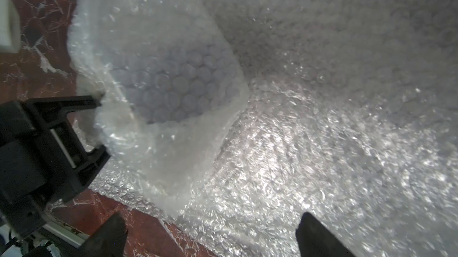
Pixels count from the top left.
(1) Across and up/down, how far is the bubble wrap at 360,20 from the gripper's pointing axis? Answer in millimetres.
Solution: right: 116mm, up: 74mm
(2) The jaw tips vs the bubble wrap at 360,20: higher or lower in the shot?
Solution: lower
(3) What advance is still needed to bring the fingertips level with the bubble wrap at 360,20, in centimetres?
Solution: approximately 10.8cm
